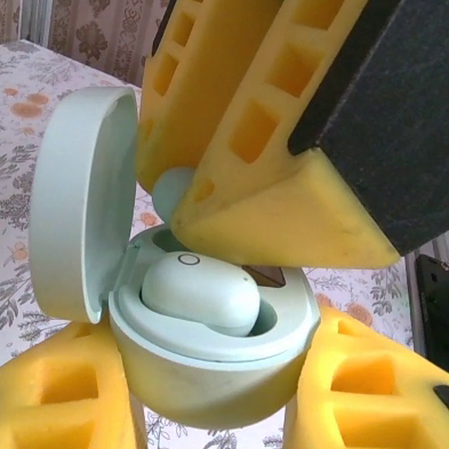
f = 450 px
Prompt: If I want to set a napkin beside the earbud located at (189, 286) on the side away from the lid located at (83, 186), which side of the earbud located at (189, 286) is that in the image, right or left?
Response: right

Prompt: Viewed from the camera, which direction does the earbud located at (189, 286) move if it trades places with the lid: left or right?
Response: left

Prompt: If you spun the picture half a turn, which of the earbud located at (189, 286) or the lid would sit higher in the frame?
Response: the earbud

